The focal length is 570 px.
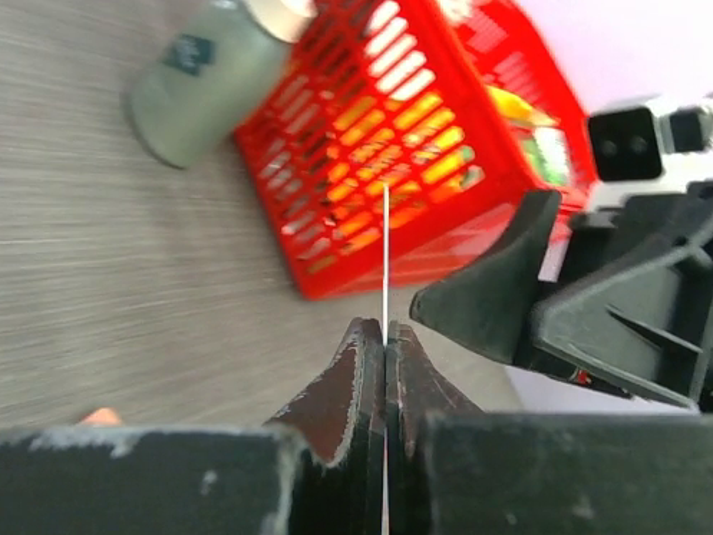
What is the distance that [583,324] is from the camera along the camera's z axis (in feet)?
0.643

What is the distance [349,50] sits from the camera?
437 mm

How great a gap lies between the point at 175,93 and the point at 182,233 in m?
0.103

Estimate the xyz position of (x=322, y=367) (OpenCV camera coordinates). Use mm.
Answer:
(-29, 86, 486)

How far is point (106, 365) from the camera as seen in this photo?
13.68 inches

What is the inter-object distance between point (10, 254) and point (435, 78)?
0.285 m

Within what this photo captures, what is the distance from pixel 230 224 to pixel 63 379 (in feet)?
0.649

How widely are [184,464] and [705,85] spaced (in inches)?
30.68

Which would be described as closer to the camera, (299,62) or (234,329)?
(234,329)

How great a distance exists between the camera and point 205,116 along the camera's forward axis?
1.409 ft

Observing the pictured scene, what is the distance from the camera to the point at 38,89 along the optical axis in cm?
40.7

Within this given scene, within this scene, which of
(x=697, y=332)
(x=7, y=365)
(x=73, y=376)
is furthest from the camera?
(x=73, y=376)

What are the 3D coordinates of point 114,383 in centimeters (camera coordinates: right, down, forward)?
(-14.5, 7.0, 34.6)

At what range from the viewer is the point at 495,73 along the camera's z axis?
2.560 ft

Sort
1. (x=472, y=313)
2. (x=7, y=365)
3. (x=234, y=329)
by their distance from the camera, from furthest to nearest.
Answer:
(x=234, y=329) → (x=7, y=365) → (x=472, y=313)

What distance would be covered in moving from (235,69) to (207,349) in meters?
0.199

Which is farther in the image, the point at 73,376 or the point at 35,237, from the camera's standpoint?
the point at 35,237

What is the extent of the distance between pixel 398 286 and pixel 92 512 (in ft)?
1.927

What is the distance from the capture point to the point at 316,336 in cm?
50.0

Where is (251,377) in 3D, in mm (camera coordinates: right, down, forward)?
(-77, 82, 424)

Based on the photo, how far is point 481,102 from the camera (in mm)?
361

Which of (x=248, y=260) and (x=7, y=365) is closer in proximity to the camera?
(x=7, y=365)

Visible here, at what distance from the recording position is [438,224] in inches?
15.94
